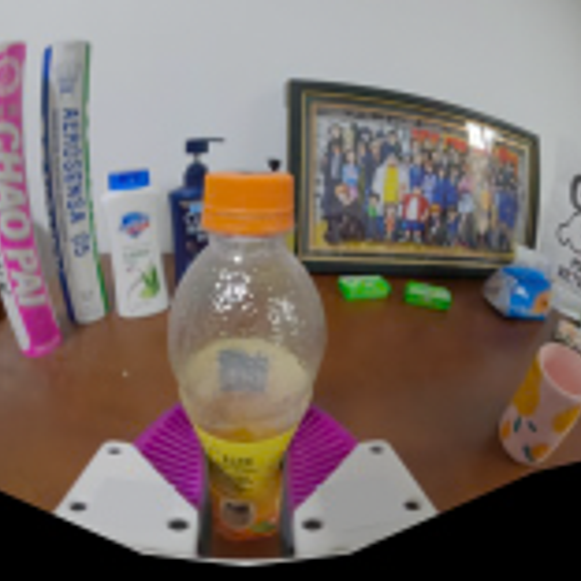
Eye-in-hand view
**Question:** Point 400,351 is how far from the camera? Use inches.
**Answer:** Roughly 16.1in.

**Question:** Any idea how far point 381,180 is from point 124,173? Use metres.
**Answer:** It's about 0.438m.

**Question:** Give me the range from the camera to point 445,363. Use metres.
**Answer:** Depth: 0.385m.

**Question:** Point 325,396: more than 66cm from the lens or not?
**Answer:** No

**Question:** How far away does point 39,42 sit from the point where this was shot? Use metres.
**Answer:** It's 0.407m away.

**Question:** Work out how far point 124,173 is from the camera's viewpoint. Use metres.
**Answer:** It's 0.353m away.

